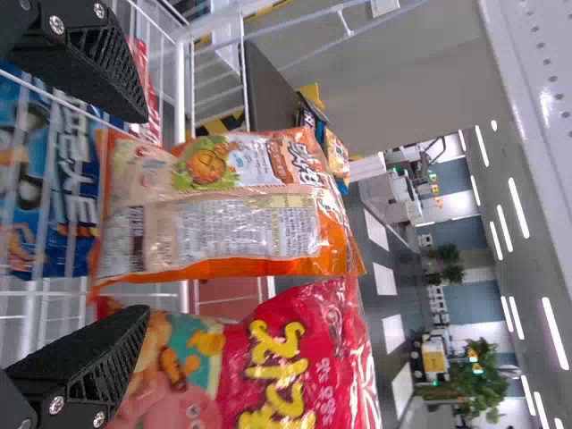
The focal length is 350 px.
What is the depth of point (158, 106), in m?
0.432
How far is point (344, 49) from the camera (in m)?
1.603
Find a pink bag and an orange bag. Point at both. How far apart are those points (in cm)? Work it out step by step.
Pink bag: pixel (269, 358), depth ~ 25.8 cm
Orange bag: pixel (240, 205), depth ~ 29.0 cm
Gap across the image ~ 11.6 cm
Depth gap = 29.0 - 25.8 = 3.2 cm
Total distance = sqrt(gap across the image**2 + depth gap**2) = sqrt(11.6**2 + 3.2**2) = 12.0 cm
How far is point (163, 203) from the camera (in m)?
0.279
